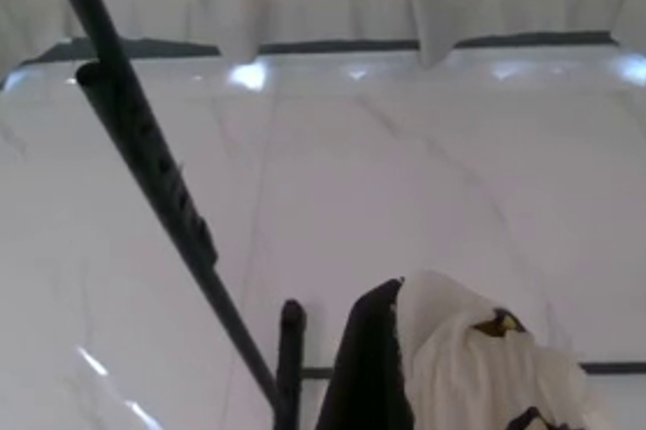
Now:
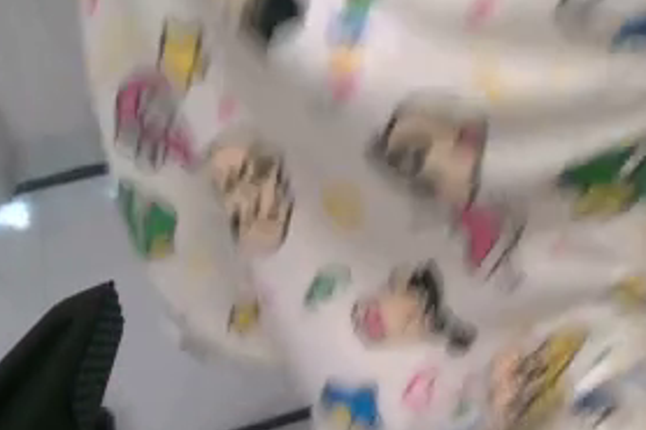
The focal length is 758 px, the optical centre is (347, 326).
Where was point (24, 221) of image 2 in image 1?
[259, 83]
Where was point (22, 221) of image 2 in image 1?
[256, 82]
